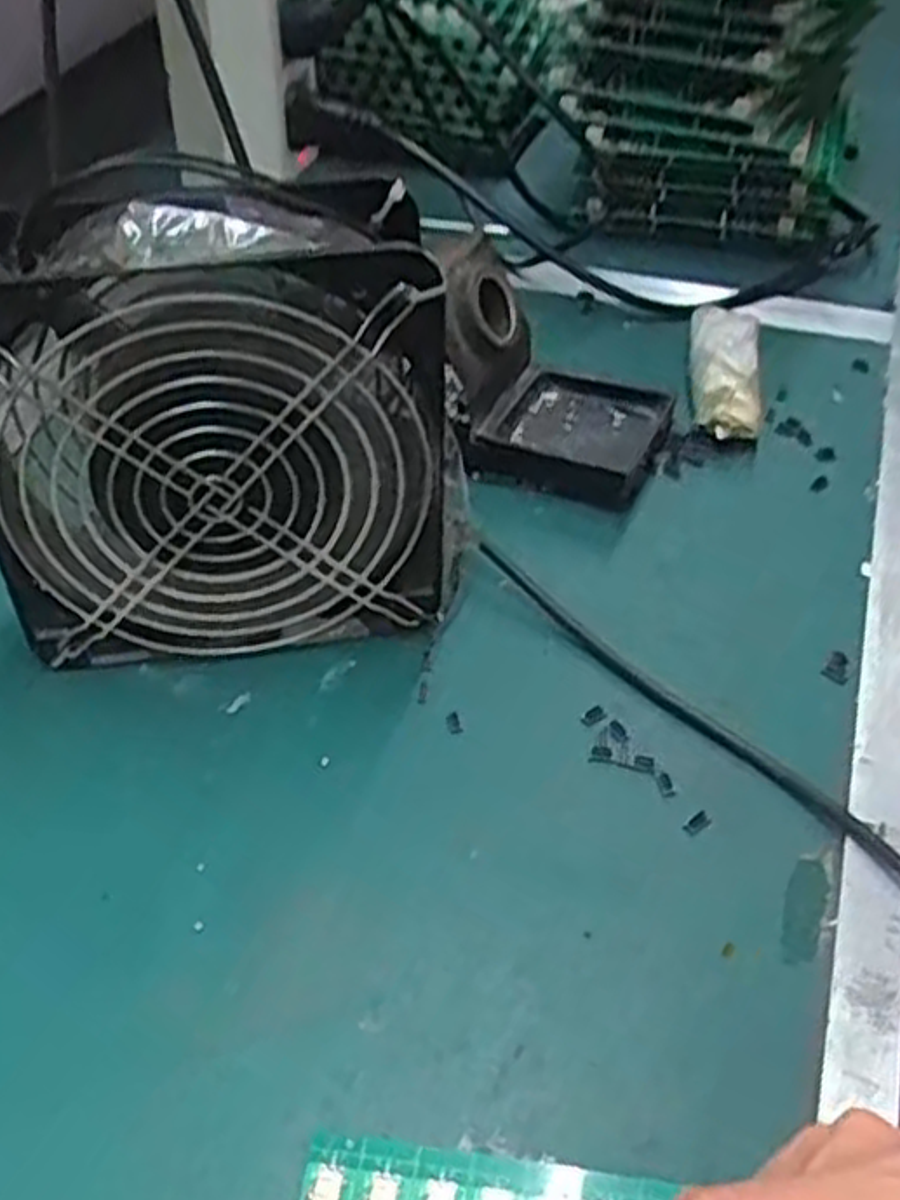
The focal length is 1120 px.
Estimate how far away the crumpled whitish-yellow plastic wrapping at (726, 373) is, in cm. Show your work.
Endpoints: (719, 306), (725, 441)
Actual size ≈ 6.1 cm
Size in pixels = sqrt((725 - 719)^2 + (441 - 306)^2) = 135 px
Distance = focal length * actual size / size in pixels = 1120 * 6.1 / 135 = 50.6 cm
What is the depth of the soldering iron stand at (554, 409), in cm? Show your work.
Endpoints: (438, 255), (661, 449)
Actual size ≈ 12.3 cm
Size in pixels = sqrt((661 - 438)^2 + (449 - 255)^2) = 296 px
Distance = focal length * actual size / size in pixels = 1120 * 12.3 / 296 = 46.5 cm
